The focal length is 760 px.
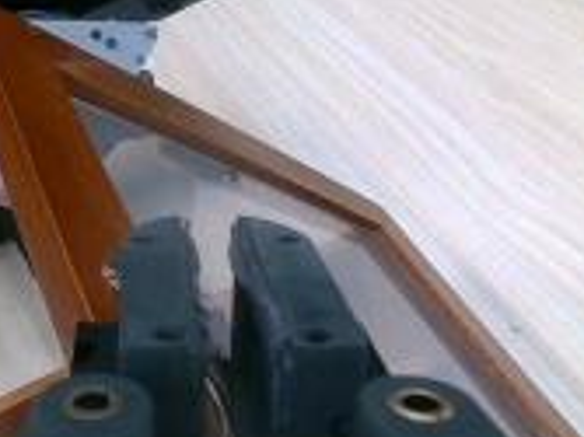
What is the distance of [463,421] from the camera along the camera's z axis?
2.81 inches

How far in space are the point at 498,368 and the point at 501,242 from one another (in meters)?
0.08

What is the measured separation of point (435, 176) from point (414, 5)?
150mm

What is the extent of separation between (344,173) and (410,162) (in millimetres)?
34

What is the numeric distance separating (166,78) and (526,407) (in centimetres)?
30.3

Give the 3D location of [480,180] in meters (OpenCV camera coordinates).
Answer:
(0.092, -0.019, 0.408)

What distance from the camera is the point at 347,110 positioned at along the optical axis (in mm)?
456

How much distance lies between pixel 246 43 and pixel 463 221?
7.91 inches

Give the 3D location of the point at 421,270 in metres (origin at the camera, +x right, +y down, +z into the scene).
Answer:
(0.055, 0.024, 0.355)

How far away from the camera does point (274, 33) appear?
0.51 meters

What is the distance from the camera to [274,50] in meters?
0.50

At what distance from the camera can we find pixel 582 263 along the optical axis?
0.37 metres

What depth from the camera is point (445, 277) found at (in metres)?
0.37

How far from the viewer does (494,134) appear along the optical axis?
1.402 feet

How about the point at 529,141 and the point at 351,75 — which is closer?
the point at 529,141

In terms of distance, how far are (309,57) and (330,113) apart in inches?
2.16

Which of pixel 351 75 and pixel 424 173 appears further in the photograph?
pixel 351 75

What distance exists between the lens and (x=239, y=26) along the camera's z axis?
52.6cm

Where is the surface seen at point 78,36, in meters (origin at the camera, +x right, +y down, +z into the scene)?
(-0.090, -0.077, 0.314)

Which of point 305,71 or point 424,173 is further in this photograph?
point 305,71

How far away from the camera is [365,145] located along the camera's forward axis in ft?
1.43
